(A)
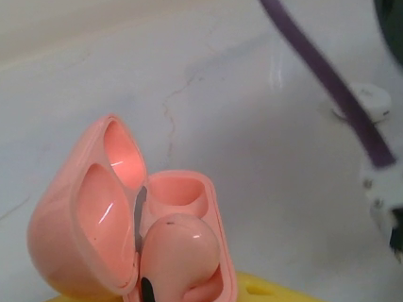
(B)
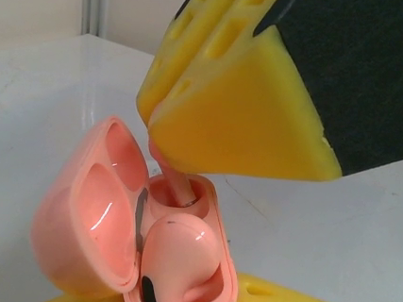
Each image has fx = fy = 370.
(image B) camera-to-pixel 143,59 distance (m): 0.66
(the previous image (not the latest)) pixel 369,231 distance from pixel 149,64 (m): 0.32
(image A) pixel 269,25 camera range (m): 0.55
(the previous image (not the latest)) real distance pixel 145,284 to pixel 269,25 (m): 0.54
